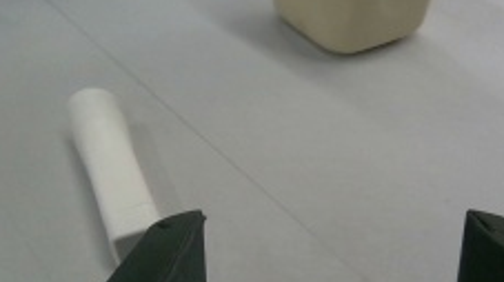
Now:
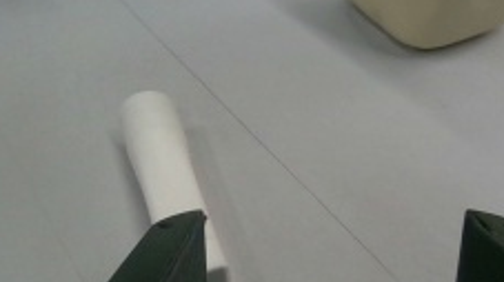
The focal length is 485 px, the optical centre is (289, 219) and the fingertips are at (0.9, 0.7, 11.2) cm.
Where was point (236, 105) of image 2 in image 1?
[176, 105]
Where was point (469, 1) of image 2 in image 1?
[380, 8]
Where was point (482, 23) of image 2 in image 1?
[396, 30]
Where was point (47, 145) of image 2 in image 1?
[1, 144]
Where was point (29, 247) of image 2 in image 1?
out of view
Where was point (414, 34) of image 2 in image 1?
[335, 40]
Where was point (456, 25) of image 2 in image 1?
[371, 30]
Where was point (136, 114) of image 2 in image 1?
[82, 108]
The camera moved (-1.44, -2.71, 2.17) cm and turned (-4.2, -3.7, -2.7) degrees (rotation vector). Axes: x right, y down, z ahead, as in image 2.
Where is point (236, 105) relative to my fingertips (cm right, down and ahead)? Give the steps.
Match in image 1: (176, 105)
Lens distortion: small
Without the rotation = (176, 105) rotated by (4.2, 3.7, 2.7) degrees = (213, 64)
Shift in y = 64 - 105 = -41 px
Pixels from centre = 64 - 219 = -155 px
Depth = (focal length * move down - pixels from centre * move ahead) / shift = (485 * (-2.71) - (-155) * 2.17) / (-41) = (-1314.35 - (-336.35)) / (-41) = -978 / (-41) = 23.9 cm
Right of the camera = (x - centre x) * depth / focal length = (236 - 289) * 23.9 / 485 = -2.6 cm
Down from the camera = (y - centre y) * depth / focal length = (105 - 219) * 23.9 / 485 = -5.6 cm
Offset = (right, down, depth) - fingertips = (-2.6, -5.6, 23.9) - (0.9, 0.7, 11.2) = (-3.5, -6.3, 12.7) cm
Is that point where the fingertips would close? no
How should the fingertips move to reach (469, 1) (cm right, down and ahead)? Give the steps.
Match in image 1: (380, 8)
Lens distortion: small
Without the rotation = (380, 8) rotated by (4.2, 3.7, 2.7) degrees = (428, -34)
Shift in x = 428 - 469 = -41 px
Pixels from centre = 428 - 289 = 139 px
Depth = (focal length * move right - pixels from centre * move ahead) / shift = (485 * (-1.44) - 139 * 2.17) / (-41) = (-698.4 - 301.63) / (-41) = -1000.03 / (-41) = 24.4 cm
Right of the camera = (x - centre x) * depth / focal length = (469 - 289) * 24.4 / 485 = 9.1 cm
Down from the camera = (y - centre y) * depth / focal length = (1 - 219) * 24.4 / 485 = -11.0 cm
Offset = (right, down, depth) - fingertips = (9.1, -11.0, 24.4) - (0.9, 0.7, 11.2) = (8.2, -11.7, 13.2) cm
Is that point where the fingertips would close? no
